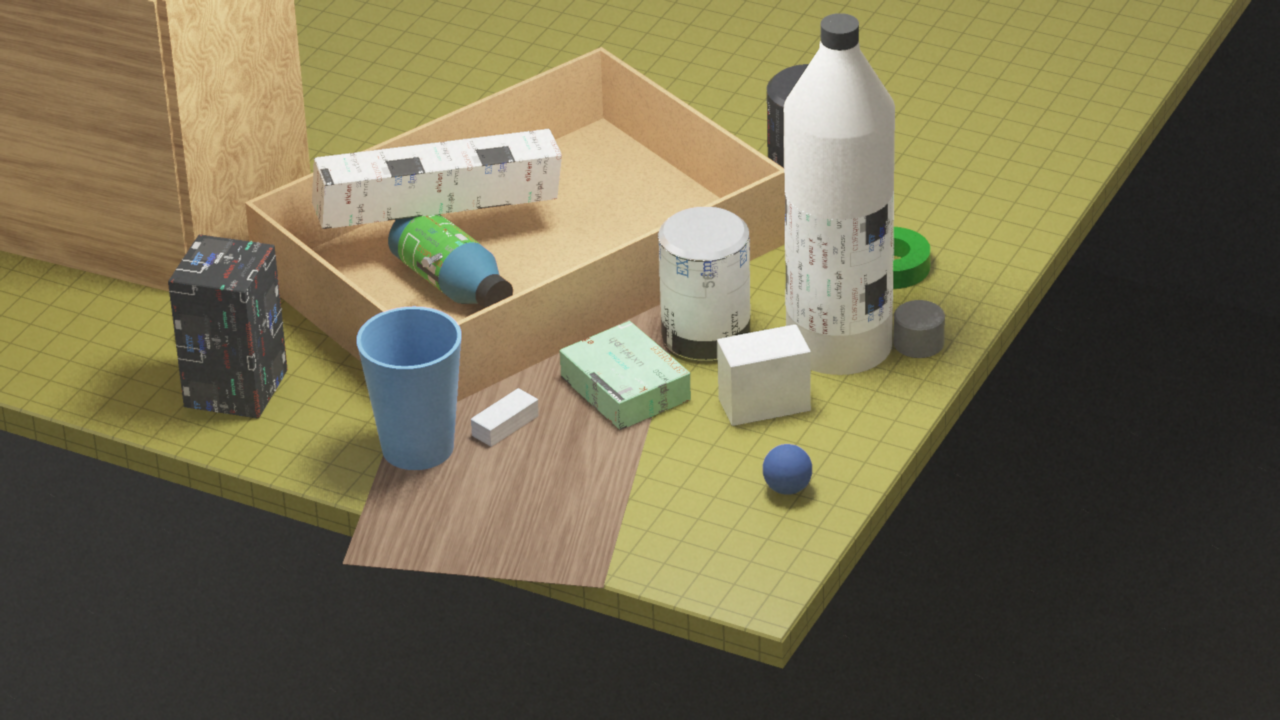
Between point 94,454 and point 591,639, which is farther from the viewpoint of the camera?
point 591,639

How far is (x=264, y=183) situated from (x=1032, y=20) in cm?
75.6

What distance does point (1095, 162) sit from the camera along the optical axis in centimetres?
337.6

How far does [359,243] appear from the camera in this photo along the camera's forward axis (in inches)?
130.02

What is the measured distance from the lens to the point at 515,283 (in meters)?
3.248

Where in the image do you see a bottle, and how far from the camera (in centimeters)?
(457, 264), 319.3 centimeters

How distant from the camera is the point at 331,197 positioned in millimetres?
3195

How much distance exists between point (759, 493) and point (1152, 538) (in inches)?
56.68

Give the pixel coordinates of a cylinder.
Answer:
(919, 329)

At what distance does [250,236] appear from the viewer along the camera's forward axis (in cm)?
324.8

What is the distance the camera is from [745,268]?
312.0cm

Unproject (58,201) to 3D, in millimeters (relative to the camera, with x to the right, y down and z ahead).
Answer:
(-496, -135, 3252)

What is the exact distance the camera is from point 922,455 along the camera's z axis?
306.9 cm

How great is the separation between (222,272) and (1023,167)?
2.462 ft

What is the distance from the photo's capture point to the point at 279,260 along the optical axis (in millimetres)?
3220

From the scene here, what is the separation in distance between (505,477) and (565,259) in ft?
0.979

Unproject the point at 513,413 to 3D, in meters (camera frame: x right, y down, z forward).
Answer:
(-0.102, 0.043, 3.077)

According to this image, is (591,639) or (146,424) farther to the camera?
(591,639)

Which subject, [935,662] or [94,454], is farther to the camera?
[935,662]
